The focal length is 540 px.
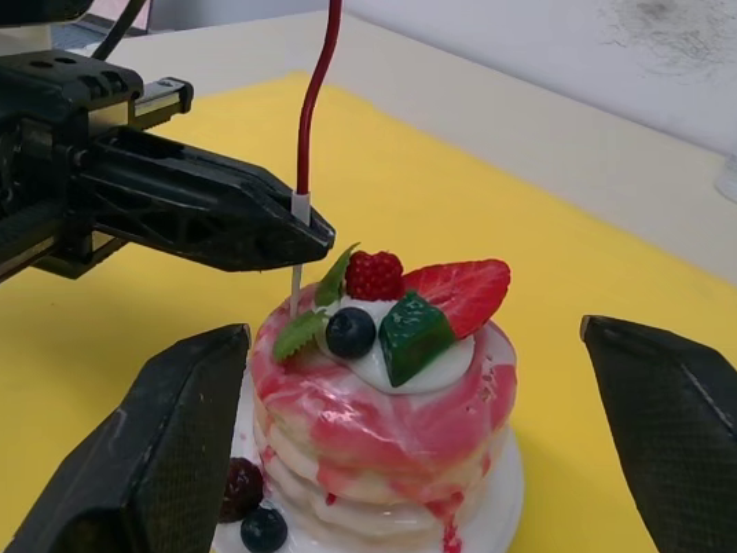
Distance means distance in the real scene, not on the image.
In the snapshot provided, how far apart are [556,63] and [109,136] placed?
58.8 centimetres

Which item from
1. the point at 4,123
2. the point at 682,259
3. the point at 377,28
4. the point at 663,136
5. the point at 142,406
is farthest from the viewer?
the point at 377,28

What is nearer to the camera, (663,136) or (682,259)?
(682,259)

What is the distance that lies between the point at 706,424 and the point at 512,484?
138 millimetres

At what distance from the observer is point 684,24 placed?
523 mm

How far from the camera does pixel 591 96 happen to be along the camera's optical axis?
0.605 meters

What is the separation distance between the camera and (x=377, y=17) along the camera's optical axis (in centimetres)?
76.1

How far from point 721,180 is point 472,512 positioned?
17.40 inches

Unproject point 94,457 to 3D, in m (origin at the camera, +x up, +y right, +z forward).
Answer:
(-0.021, -0.032, 0.062)

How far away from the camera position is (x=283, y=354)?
0.152 m

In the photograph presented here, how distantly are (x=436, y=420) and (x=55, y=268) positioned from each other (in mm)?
122

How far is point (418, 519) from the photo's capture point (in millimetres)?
161

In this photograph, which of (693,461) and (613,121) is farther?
(613,121)

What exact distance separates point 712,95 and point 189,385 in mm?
619

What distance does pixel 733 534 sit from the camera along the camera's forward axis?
0.062 m

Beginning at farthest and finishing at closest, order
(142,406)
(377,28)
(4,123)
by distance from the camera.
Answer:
(377,28), (4,123), (142,406)

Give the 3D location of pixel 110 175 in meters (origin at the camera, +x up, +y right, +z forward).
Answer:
(0.028, -0.071, 0.147)

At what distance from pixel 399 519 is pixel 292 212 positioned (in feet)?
0.318

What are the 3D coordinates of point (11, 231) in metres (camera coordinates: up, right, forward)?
(0.012, -0.094, 0.141)

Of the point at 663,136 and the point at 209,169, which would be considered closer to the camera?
the point at 209,169

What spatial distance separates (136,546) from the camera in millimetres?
59

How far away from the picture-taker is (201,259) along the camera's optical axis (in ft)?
0.509

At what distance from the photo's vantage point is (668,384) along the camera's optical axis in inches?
2.92
